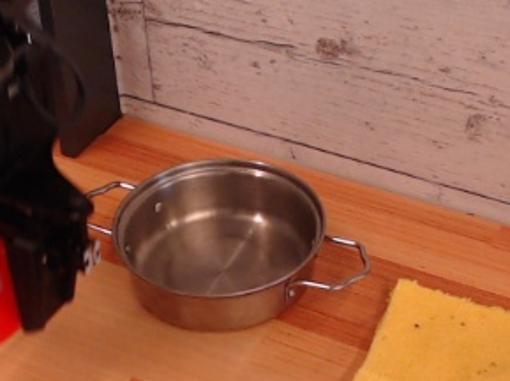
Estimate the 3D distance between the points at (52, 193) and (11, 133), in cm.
2.7
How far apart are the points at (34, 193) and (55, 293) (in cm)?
5.5
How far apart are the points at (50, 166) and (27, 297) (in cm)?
5.1
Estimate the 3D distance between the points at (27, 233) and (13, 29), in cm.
7.4
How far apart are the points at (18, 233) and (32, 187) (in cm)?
2.0
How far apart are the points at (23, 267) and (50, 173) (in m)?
0.036
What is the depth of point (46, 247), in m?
0.399
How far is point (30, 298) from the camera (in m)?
0.415
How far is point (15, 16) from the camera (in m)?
0.363
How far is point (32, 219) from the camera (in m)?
0.398
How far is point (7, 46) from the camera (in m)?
0.377
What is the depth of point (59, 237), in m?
0.403
